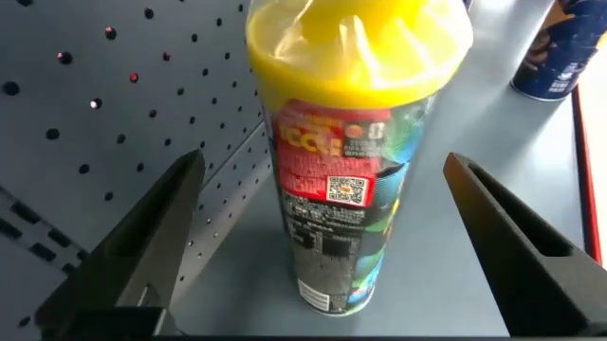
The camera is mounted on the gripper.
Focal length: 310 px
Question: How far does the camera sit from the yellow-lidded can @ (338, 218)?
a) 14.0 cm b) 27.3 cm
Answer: a

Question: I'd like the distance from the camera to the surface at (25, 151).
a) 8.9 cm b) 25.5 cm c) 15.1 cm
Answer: c

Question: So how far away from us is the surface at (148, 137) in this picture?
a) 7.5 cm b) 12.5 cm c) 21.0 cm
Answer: c

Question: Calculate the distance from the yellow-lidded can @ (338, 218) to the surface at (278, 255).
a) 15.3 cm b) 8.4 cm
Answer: a

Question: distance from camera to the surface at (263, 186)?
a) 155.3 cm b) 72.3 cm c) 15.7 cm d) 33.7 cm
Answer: d

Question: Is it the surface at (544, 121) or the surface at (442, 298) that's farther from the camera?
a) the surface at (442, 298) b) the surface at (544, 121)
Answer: b

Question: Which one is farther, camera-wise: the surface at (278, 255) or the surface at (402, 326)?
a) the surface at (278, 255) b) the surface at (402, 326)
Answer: a

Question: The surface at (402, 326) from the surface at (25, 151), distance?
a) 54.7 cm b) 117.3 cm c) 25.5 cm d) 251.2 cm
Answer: c

